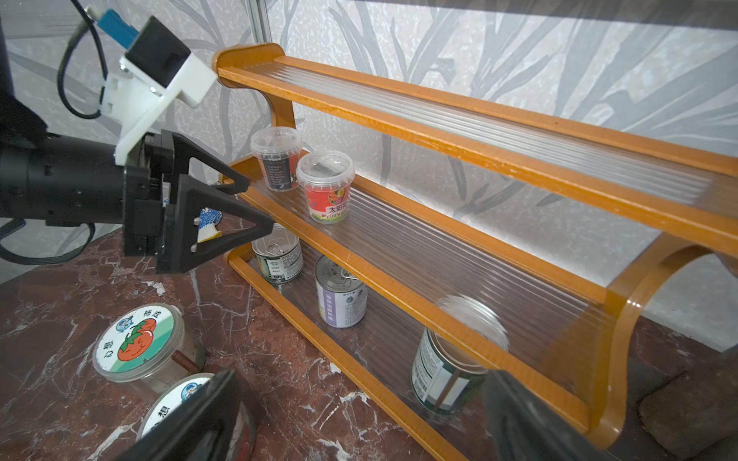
Please say if the purple-labelled can is on the left or right of the tool.
A. left
B. right
Answer: A.
how far forward along the gripper's axis is the purple-labelled can relative to the finger tips
A. 41.4 centimetres
B. 29.0 centimetres
C. 14.2 centimetres
D. 20.3 centimetres
Answer: D.
